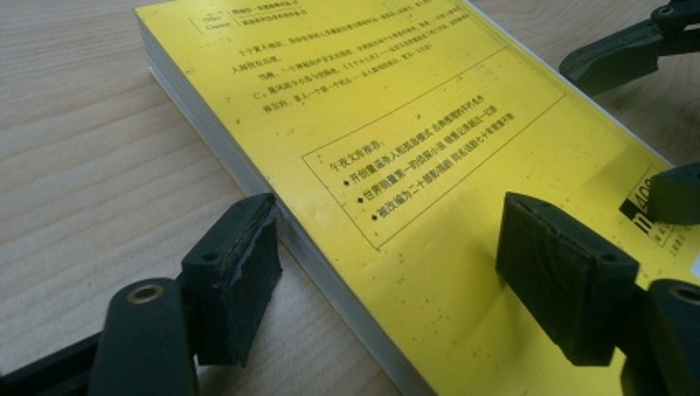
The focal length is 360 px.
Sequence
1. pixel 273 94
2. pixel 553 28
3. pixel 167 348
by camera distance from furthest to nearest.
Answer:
1. pixel 553 28
2. pixel 273 94
3. pixel 167 348

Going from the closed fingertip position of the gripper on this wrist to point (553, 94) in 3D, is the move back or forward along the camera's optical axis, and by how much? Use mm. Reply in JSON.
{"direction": "forward", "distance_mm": 49}

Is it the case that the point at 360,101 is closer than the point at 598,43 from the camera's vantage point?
Yes

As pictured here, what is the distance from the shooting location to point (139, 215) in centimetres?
10.6

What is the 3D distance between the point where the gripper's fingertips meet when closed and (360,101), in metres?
0.041

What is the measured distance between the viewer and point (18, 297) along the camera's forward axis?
8.9 cm

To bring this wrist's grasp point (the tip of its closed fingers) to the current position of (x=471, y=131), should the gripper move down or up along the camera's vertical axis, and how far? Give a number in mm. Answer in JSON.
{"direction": "up", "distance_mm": 33}

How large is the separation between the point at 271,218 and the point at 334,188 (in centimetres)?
1.8

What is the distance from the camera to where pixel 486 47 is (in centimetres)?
17.3

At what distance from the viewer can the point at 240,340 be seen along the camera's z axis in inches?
2.79

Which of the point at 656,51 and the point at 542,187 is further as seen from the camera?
the point at 656,51

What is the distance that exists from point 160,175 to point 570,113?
0.165 m

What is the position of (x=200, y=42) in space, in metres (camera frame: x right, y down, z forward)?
(-0.046, -0.047, 0.108)

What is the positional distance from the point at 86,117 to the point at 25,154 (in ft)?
0.066

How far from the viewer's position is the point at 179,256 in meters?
0.103

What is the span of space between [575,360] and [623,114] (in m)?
0.182

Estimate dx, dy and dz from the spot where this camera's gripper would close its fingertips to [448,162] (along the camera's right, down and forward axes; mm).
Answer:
(22, -19, 2)

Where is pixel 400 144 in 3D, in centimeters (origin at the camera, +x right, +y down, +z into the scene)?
(1.5, -1.7, 11.1)

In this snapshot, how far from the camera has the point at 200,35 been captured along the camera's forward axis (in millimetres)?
110

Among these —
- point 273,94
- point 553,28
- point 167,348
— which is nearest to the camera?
point 167,348

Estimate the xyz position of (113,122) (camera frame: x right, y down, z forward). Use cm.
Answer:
(-7.9, -2.5, 11.9)

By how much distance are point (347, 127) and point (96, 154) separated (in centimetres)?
8.0

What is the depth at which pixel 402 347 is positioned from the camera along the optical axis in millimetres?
78

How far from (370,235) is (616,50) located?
15.9 cm

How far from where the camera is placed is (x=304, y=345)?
0.328 feet

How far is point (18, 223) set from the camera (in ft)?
0.320

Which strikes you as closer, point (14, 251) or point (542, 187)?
point (14, 251)
